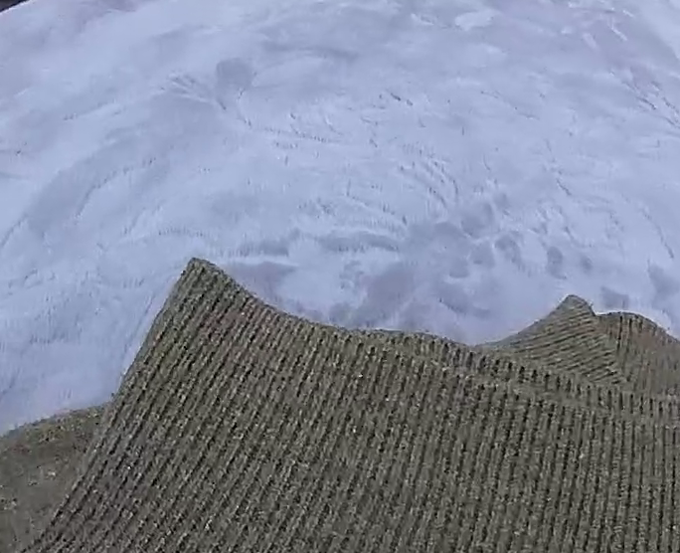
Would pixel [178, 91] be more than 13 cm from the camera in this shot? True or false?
true
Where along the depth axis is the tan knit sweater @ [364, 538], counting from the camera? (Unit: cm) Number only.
10.2
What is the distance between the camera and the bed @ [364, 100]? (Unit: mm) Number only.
207
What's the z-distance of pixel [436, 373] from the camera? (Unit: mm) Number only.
128
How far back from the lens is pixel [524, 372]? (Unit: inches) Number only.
5.1
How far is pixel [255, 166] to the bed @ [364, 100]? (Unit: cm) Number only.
5.1
